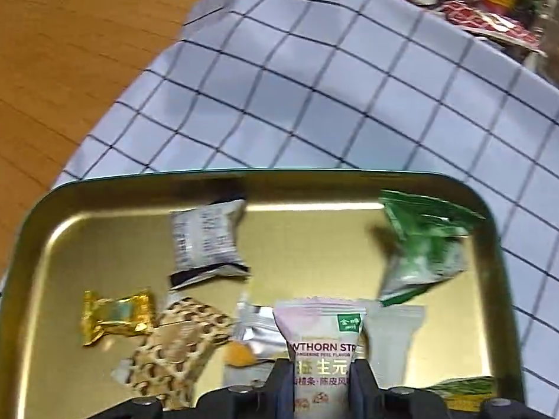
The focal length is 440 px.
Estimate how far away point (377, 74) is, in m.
0.285
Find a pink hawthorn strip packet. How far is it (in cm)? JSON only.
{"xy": [321, 373], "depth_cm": 14.5}
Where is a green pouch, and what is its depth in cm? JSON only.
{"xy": [419, 243], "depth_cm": 25.6}
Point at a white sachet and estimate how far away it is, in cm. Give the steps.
Pixel: (209, 243)
Edge pixels: (205, 205), (210, 281)
Apparent span = sqrt((210 - 205)**2 + (281 - 205)**2) = 76 px
True span ~ 4.6 cm
Depth = focal length * true span / apparent span = 440 * 4.6 / 76 = 26.6 cm
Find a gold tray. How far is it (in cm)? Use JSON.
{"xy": [26, 331], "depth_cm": 23.7}
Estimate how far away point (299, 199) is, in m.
0.285
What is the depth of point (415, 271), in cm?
25.4
